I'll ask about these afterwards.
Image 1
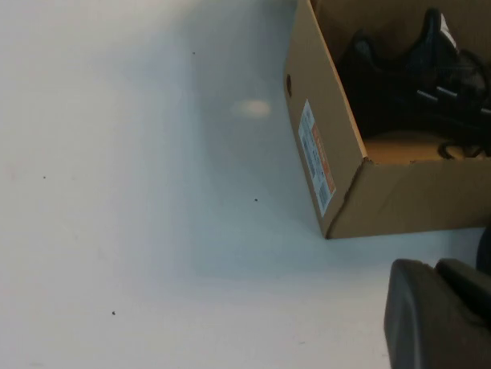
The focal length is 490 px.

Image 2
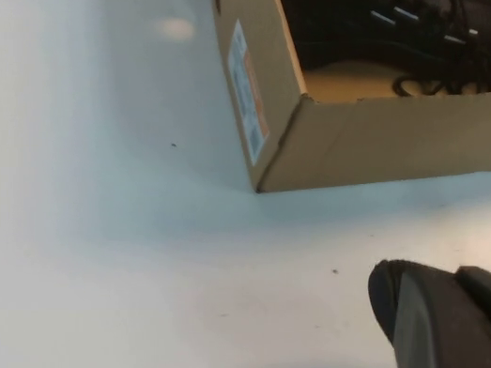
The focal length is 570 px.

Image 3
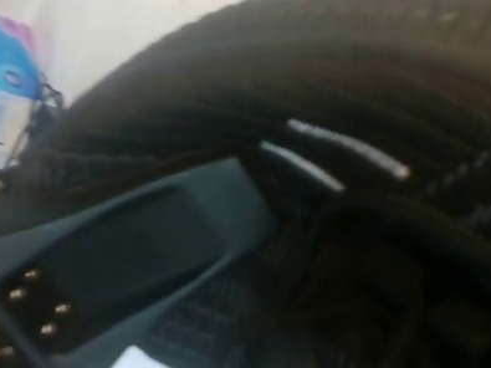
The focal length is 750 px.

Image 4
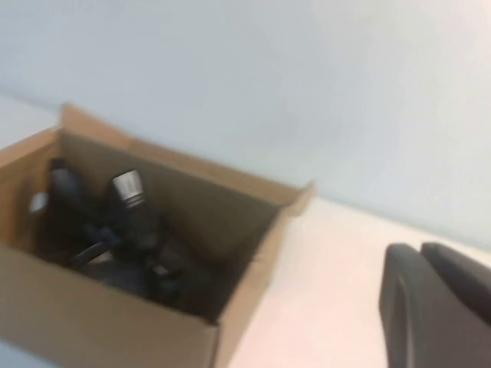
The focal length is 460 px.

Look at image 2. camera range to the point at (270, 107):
15.4 inches.
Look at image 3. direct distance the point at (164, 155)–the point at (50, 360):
2.2 inches.
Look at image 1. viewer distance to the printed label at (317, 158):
17.9 inches.
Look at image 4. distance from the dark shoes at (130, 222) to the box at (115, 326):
6.0 inches.
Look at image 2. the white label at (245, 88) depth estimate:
17.4 inches.
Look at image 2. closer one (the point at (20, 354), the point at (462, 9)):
The point at (20, 354).
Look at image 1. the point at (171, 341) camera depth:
15.5 inches.
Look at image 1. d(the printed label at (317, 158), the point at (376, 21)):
6.5 inches.
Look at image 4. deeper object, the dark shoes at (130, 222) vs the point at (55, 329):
The dark shoes at (130, 222).
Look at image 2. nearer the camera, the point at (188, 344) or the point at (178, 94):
The point at (188, 344).
